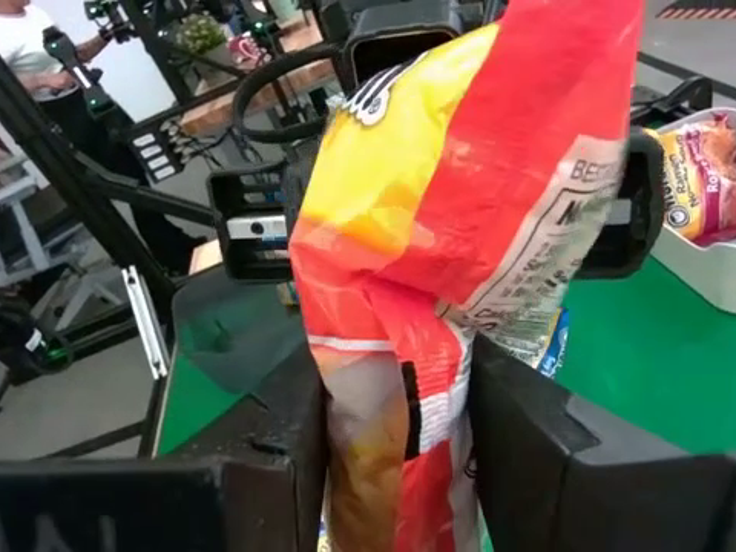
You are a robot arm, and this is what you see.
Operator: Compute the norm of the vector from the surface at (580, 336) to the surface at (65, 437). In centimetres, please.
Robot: 212.1 cm
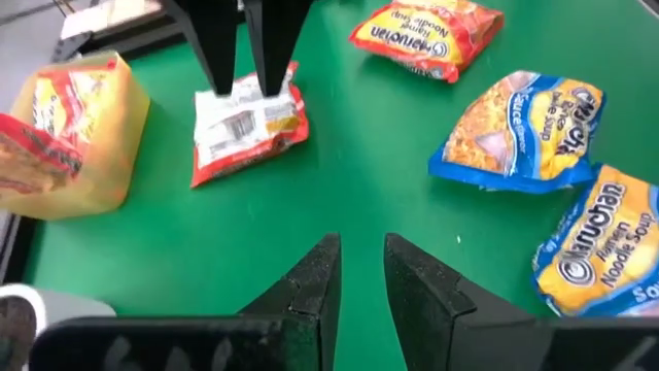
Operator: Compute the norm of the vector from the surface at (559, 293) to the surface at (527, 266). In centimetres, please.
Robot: 4.0 cm
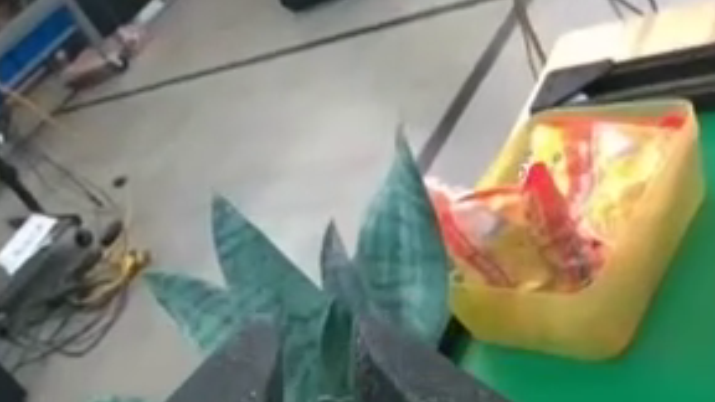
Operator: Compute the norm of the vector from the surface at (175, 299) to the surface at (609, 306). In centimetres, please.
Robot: 25.5 cm
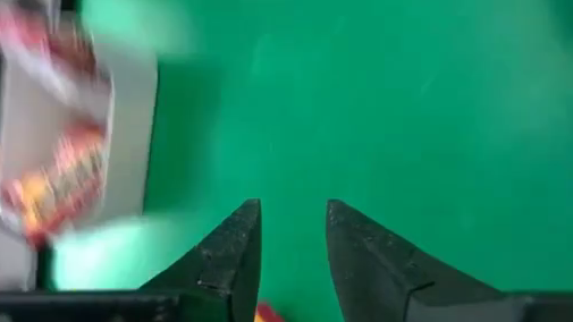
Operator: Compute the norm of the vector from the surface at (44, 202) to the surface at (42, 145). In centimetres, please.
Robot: 10.3 cm
